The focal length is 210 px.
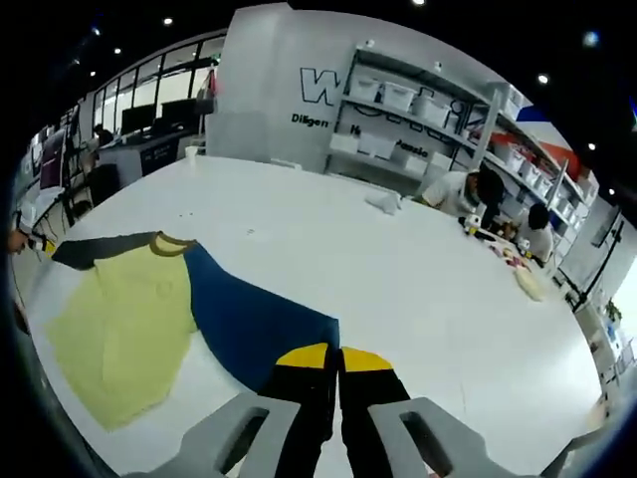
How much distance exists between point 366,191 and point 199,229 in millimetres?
707

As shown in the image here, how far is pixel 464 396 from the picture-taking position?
24.5cm

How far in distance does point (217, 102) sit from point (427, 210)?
273.1 cm

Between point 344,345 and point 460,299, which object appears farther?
point 460,299

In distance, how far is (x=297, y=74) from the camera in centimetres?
186.4

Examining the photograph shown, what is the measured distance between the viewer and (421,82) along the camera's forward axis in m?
1.719

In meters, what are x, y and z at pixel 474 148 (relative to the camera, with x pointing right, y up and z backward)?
(1.465, 1.009, -1.584)

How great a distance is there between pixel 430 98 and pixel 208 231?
2.054 m

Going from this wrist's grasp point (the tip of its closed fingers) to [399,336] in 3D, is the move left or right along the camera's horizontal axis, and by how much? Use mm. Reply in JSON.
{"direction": "right", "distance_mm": 116}

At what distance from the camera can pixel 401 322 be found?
14.61 inches

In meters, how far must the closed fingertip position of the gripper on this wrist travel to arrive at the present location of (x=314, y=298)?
0.255

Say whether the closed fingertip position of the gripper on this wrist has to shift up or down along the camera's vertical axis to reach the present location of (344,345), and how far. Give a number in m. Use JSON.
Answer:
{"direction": "down", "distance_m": 0.099}

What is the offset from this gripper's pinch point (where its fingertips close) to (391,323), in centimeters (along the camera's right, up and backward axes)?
(10.5, -8.4, -23.8)

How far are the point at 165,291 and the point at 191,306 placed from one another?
2.69 inches

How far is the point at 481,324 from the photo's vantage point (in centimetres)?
39.7

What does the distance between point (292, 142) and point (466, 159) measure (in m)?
2.268

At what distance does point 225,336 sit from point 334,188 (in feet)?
2.382

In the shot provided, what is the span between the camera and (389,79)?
1.794m

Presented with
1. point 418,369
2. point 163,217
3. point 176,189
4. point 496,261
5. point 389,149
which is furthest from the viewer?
point 389,149

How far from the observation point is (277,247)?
0.470 m

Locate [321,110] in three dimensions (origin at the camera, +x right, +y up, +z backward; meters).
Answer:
(-0.089, 1.656, -2.127)

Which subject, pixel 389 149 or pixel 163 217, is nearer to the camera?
pixel 163 217

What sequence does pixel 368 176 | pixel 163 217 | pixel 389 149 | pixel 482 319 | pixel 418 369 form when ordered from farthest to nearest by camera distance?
pixel 368 176, pixel 389 149, pixel 163 217, pixel 482 319, pixel 418 369

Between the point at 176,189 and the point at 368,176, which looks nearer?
the point at 176,189

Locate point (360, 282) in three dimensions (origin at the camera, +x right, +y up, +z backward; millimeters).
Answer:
(66, -71, -438)

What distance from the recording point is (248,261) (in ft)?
1.349

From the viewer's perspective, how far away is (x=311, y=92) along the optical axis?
78.81 inches
